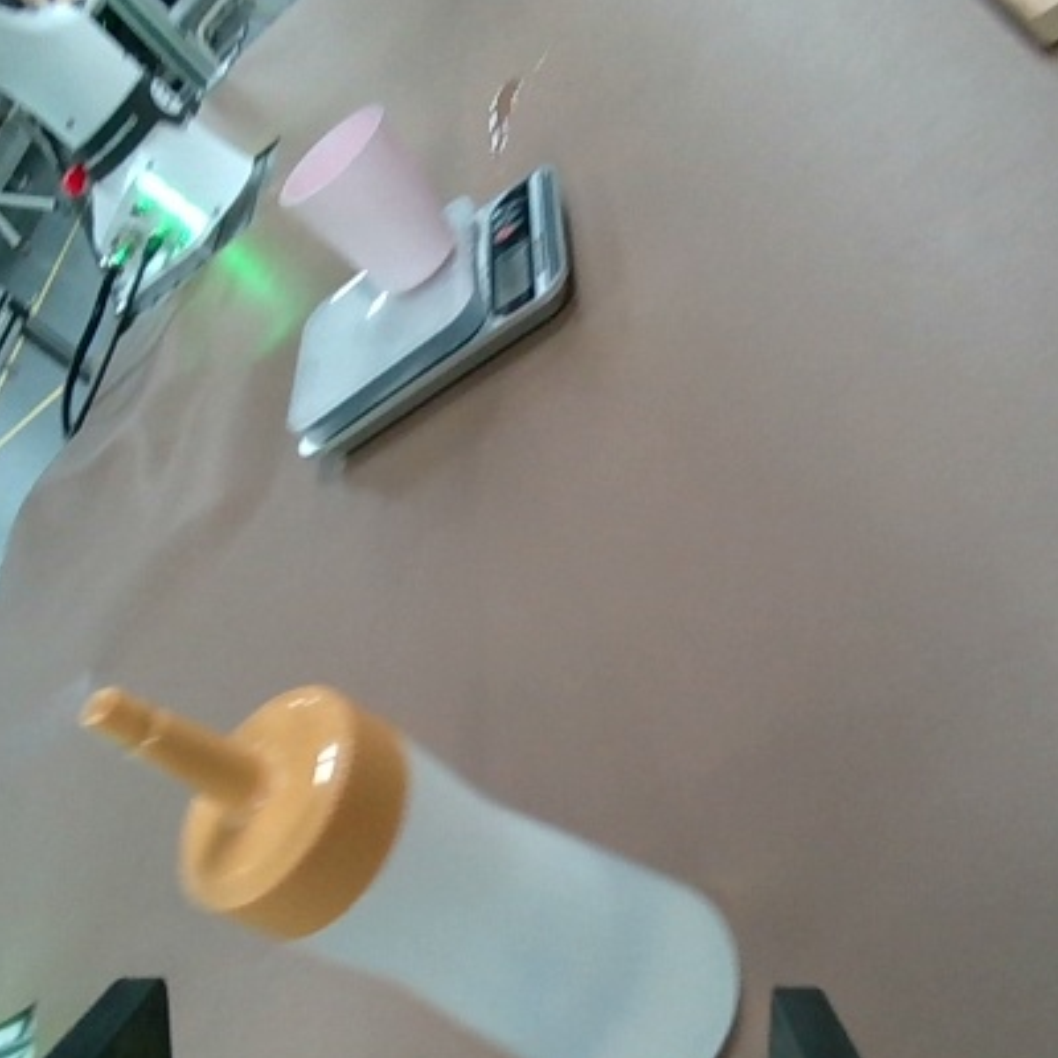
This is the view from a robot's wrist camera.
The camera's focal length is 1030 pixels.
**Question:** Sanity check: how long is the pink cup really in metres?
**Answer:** 0.101m

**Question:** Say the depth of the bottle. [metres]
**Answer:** 0.203m

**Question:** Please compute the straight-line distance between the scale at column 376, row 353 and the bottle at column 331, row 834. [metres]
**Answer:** 0.457m

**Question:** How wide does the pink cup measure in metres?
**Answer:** 0.066m

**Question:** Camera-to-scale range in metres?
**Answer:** 0.607m

